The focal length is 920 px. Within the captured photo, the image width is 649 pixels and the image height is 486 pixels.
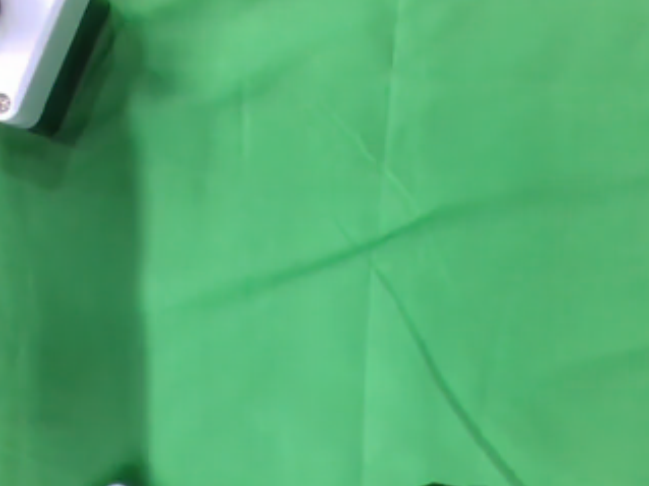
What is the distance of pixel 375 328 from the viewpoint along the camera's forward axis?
428mm

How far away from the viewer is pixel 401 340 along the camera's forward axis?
1.406 feet

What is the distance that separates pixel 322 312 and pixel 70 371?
0.392ft

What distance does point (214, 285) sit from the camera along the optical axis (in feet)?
1.391

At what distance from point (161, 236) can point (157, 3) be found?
108mm

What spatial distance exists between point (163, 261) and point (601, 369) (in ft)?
0.688

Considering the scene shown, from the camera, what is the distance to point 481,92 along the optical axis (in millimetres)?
429

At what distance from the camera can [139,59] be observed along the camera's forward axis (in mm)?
421

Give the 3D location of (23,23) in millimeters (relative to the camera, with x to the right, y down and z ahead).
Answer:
(-117, -85, 354)

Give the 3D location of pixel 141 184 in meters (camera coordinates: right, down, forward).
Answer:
(-0.085, -0.027, 0.422)

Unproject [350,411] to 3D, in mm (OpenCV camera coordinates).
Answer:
(12, 79, 428)

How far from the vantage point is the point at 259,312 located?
42.5cm

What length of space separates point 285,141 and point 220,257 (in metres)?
0.062

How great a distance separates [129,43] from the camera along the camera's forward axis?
0.421 m

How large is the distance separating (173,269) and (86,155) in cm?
6.6

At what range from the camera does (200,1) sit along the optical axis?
0.422 metres

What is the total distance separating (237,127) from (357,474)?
17.1 cm

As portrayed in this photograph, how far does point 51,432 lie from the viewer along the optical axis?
421 mm
